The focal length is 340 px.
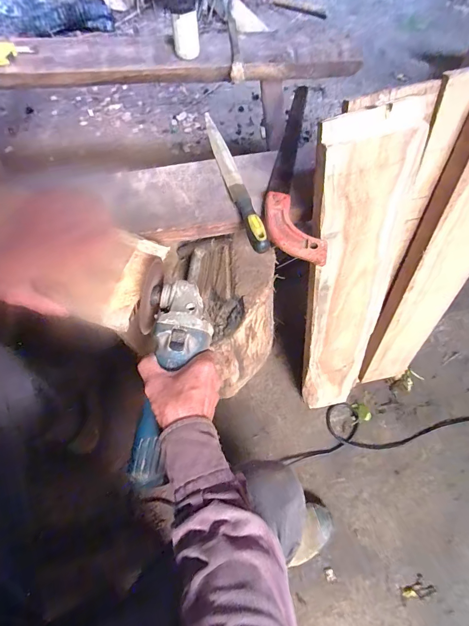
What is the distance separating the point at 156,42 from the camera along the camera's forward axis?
775 millimetres

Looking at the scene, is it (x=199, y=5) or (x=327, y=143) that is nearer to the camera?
(x=327, y=143)

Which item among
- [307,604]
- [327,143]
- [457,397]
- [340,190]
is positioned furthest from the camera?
[457,397]

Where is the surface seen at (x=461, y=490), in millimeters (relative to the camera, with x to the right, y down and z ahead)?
(540, 422, 801)

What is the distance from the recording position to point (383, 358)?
32.72 inches

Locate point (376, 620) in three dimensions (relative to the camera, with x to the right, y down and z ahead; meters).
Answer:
(0.292, 0.632, 0.694)

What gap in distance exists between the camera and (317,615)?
701 mm

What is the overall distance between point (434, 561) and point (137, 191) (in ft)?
3.207

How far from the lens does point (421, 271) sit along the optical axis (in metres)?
0.603

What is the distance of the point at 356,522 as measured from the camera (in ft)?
2.525

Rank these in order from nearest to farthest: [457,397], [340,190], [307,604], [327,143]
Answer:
[327,143]
[340,190]
[307,604]
[457,397]

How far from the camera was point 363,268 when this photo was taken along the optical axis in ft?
1.895

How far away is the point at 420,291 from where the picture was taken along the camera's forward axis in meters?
0.643

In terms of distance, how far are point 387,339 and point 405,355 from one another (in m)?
0.102

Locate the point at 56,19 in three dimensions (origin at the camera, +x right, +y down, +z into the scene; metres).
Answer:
(-0.863, -1.424, 1.634)

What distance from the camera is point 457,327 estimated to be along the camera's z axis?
39.01 inches

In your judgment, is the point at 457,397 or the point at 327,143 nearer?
the point at 327,143

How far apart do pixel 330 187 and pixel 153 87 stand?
131.3cm

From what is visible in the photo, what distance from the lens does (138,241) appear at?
0.469 m

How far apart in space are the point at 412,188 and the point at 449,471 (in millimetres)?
697

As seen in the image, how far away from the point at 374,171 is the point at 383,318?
345 millimetres

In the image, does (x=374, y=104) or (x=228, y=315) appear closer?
(x=374, y=104)

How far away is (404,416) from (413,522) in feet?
0.767
